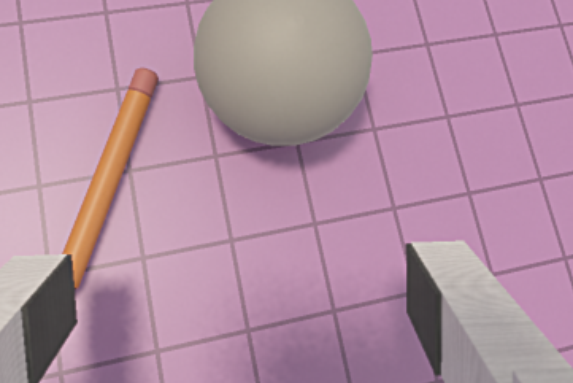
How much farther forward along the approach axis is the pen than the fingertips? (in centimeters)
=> 5.3 centimeters
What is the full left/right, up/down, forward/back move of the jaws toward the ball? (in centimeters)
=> 1.1 centimeters right / 5.4 centimeters up / 2.8 centimeters forward
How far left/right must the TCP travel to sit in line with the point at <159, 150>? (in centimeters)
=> 3.1 centimeters left
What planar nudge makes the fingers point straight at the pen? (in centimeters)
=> 4.4 centimeters left / 1.6 centimeters up
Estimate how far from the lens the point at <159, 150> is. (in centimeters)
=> 22.3 centimeters
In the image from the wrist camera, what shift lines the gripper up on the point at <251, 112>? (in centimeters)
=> 0.2 centimeters right / 3.7 centimeters up
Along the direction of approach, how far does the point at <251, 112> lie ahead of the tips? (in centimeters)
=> 3.4 centimeters
